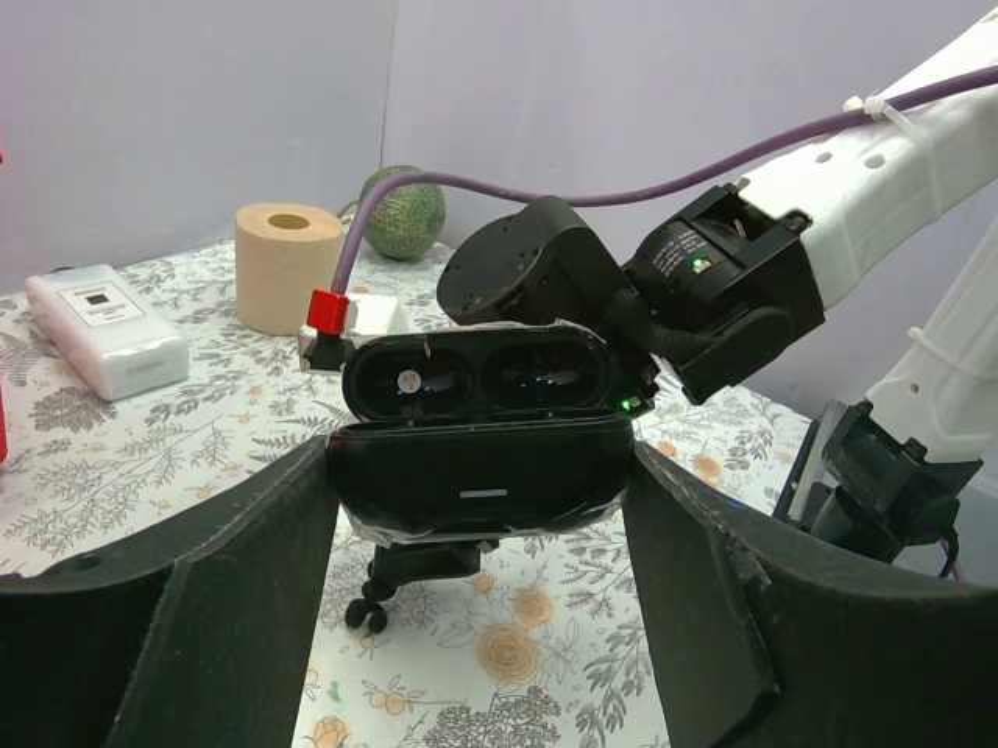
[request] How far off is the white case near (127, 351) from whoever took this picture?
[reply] 49.4 cm
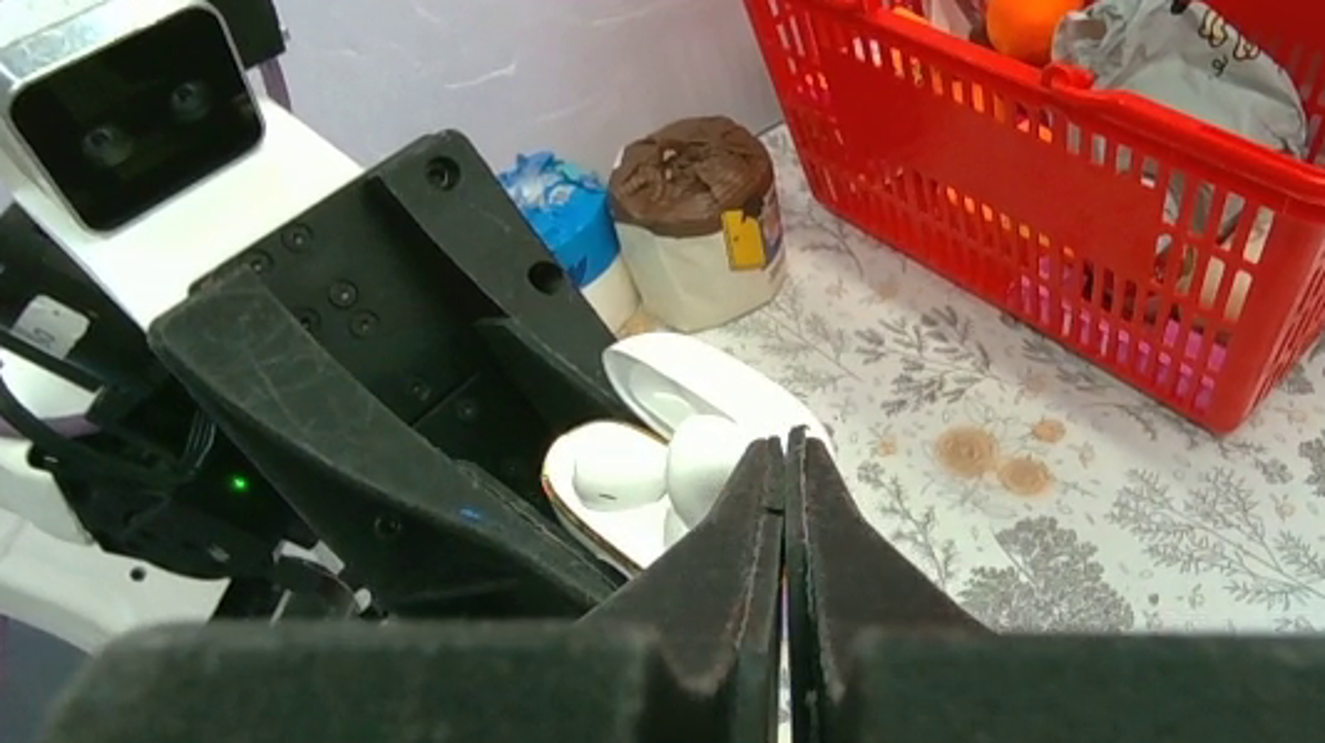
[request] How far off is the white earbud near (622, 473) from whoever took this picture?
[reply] 17.6 cm
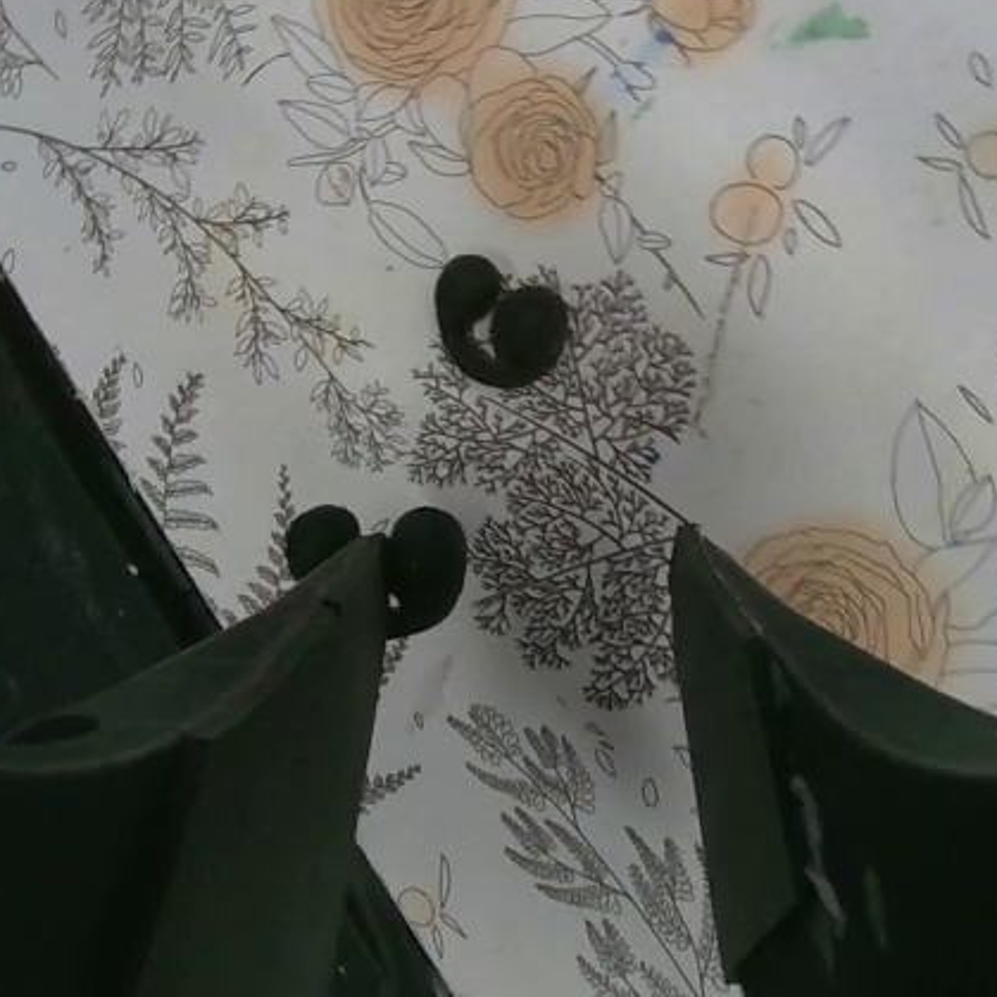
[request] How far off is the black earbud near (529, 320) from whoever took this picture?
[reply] 17.1 cm
